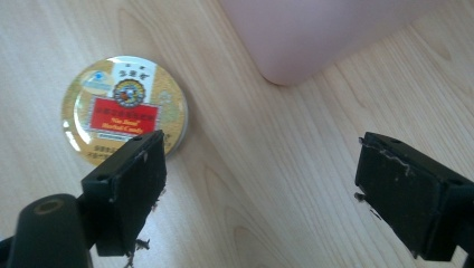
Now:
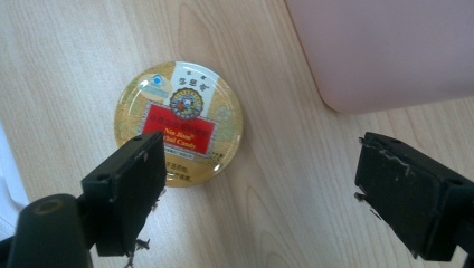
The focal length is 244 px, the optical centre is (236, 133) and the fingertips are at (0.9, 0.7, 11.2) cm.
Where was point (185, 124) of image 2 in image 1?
[130, 111]
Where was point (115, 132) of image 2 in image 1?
[64, 128]
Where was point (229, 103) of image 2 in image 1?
[169, 87]
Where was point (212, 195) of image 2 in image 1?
[171, 178]
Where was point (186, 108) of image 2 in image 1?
[129, 97]
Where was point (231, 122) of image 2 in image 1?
[174, 104]
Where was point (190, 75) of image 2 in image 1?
[129, 67]
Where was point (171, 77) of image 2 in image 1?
[112, 71]
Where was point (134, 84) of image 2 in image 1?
[77, 82]
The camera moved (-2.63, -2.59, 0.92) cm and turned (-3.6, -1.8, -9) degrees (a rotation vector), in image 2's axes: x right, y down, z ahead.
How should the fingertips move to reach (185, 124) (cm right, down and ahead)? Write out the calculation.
In image 1: (130, 111)
Lens distortion: small
Without the rotation = (130, 111) rotated by (3.6, 1.8, 9) degrees = (144, 80)
Shift in y = 80 - 124 = -44 px
Pixels from centre = 80 - 133 = -53 px
Depth = (focal length · move down - pixels from centre · move ahead) / shift = (244 · (-2.59) - (-53) · 0.92) / (-44) = (-631.96 - (-48.76)) / (-44) = -583.2 / (-44) = 13.3 cm
Right of the camera = (x - centre x) · depth / focal length = (185 - 236) · 13.3 / 244 = -2.8 cm
Down from the camera = (y - centre y) · depth / focal length = (124 - 133) · 13.3 / 244 = -0.5 cm
Offset = (right, down, depth) - fingertips = (-2.8, -0.5, 13.3) - (0.9, 0.7, 11.2) = (-3.7, -1.2, 2.1) cm
If I closed now, would that point be between the fingertips? no
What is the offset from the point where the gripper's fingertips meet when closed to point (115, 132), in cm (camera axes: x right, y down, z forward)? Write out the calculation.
In image 1: (64, 128)
Lens distortion: small
Without the rotation = (64, 128) rotated by (3.6, 1.8, 9) degrees = (78, 87)
Shift in y = 87 - 132 = -45 px
Pixels from centre = 87 - 133 = -46 px
Depth = (focal length · move down - pixels from centre · move ahead) / shift = (244 · (-2.59) - (-46) · 0.92) / (-45) = (-631.96 - (-42.32)) / (-45) = -589.64 / (-45) = 13.1 cm
Right of the camera = (x - centre x) · depth / focal length = (115 - 236) · 13.1 / 244 = -6.5 cm
Down from the camera = (y - centre y) · depth / focal length = (132 - 133) · 13.1 / 244 = -0.1 cm
Offset = (right, down, depth) - fingertips = (-6.5, -0.1, 13.1) - (0.9, 0.7, 11.2) = (-7.4, -0.8, 1.9) cm
If I closed now, would that point be between the fingertips? no
